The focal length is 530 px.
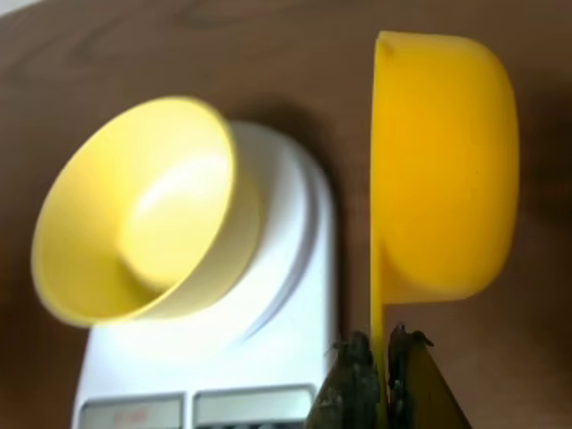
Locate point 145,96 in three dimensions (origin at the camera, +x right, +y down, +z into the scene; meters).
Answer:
(-0.111, -0.096, 0.447)

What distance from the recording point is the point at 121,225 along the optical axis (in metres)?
0.317

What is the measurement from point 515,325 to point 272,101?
0.226 meters

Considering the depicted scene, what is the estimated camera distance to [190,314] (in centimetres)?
27.8

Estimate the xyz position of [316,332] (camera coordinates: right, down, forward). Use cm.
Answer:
(1.6, 5.8, 26.2)

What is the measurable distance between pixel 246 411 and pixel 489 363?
12.0cm

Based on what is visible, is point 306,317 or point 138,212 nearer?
point 306,317

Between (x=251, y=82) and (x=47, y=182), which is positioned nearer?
(x=251, y=82)

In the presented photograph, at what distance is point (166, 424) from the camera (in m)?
0.283

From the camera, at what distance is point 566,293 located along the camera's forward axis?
0.232m

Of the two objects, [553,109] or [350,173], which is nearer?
[553,109]

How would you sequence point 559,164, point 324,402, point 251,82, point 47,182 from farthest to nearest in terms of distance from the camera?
point 47,182
point 251,82
point 559,164
point 324,402

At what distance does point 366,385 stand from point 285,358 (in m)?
0.187

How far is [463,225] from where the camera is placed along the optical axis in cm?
9.4

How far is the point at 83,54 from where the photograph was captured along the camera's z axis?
0.516 metres

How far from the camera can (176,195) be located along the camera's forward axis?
311mm

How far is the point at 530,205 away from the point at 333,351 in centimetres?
12.5

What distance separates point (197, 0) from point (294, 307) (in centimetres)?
32.0

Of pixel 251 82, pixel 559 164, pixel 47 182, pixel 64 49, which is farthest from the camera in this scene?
pixel 64 49

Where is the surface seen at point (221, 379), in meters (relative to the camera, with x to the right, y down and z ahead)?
(-0.031, 0.083, 0.276)

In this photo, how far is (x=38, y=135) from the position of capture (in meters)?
0.491

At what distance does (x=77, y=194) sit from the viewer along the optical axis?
304 millimetres

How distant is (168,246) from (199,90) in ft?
0.522
